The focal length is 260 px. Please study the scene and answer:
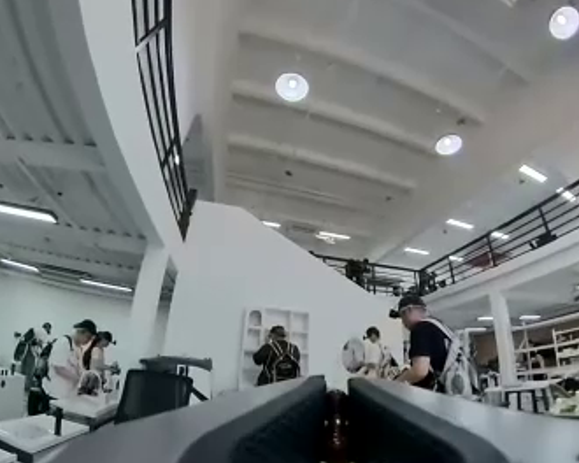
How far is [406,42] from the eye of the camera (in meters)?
4.274

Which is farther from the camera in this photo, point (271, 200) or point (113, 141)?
point (271, 200)

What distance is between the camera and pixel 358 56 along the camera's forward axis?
469.1cm

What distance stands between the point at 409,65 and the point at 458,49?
106.5cm

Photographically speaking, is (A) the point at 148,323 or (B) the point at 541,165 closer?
(A) the point at 148,323

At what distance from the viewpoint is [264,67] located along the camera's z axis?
537.5 cm

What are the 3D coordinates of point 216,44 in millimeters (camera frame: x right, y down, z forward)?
(-1231, -2949, 3775)

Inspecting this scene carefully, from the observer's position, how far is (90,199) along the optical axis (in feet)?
9.849

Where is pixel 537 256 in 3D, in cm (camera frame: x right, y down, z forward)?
(454.4, 42.3, 359.8)

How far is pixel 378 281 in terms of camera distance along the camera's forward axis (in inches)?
283.78

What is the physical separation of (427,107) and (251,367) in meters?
6.659

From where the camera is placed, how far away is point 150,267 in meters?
3.346

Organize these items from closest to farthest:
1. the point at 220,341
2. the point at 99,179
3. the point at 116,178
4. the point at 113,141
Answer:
1. the point at 113,141
2. the point at 116,178
3. the point at 99,179
4. the point at 220,341

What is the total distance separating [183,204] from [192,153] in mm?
2146

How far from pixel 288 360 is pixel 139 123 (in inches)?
124.85

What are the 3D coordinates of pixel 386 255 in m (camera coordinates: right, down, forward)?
(3.807, 0.922, 9.887)

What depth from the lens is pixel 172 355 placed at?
3682mm

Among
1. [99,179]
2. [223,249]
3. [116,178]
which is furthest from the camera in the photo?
[223,249]

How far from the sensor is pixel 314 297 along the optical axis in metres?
4.531

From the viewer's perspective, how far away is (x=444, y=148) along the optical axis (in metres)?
4.703

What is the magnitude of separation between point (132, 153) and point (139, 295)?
1870 mm

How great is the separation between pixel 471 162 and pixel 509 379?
536.5 centimetres

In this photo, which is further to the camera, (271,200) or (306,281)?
(271,200)
